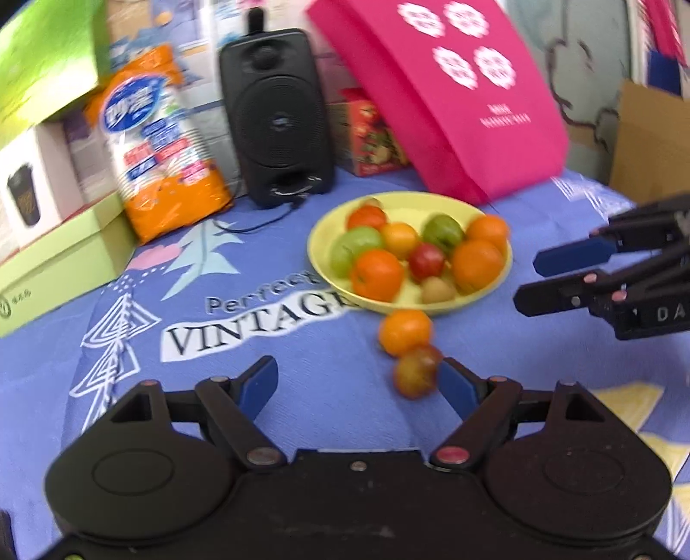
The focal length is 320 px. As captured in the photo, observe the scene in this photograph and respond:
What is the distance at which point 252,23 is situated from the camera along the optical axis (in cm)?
30.5

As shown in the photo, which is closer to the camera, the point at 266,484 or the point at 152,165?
the point at 266,484

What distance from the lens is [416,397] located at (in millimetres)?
175

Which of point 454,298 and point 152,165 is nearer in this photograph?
point 454,298

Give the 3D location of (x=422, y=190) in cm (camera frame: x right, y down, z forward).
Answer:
(8.3, -11.6, 38.2)

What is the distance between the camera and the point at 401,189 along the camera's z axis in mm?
388

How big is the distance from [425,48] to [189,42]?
1.118 feet

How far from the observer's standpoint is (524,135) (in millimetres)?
382

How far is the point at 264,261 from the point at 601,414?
29.4 cm

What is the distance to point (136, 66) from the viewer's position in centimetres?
29.5

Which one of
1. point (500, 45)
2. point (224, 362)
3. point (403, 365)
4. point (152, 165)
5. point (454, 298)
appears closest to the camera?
point (403, 365)

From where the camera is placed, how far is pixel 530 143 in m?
0.385

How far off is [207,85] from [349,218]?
33.4cm

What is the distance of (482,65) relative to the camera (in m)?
0.367

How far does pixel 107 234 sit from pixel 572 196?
60.5 cm

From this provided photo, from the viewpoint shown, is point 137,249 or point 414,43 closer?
point 414,43

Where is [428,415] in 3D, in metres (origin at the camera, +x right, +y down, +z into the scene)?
(0.041, 0.073, 0.167)

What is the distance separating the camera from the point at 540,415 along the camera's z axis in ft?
0.276

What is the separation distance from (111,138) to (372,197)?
354mm

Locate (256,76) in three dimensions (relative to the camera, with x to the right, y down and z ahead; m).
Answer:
(-0.117, -0.245, 0.308)

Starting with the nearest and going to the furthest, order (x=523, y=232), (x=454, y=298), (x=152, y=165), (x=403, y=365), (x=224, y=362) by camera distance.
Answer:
(x=403, y=365) → (x=224, y=362) → (x=454, y=298) → (x=523, y=232) → (x=152, y=165)

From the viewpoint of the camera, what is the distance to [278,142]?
358 millimetres

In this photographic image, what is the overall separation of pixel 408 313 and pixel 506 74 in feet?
1.425
